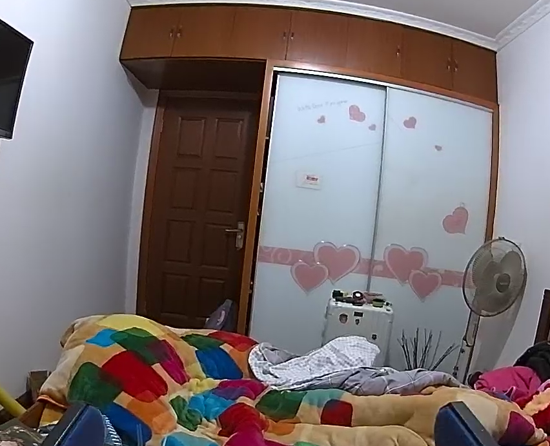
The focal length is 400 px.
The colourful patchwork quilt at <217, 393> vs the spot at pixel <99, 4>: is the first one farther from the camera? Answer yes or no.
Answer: No.
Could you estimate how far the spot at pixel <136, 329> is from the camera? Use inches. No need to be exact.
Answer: About 45 inches.
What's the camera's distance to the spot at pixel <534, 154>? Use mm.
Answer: About 1929 millimetres.
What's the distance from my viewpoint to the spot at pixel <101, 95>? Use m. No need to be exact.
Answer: About 2.31 metres.
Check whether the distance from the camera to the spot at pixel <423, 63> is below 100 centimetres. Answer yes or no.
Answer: No.
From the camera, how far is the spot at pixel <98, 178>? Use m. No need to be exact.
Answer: About 2.44 metres.
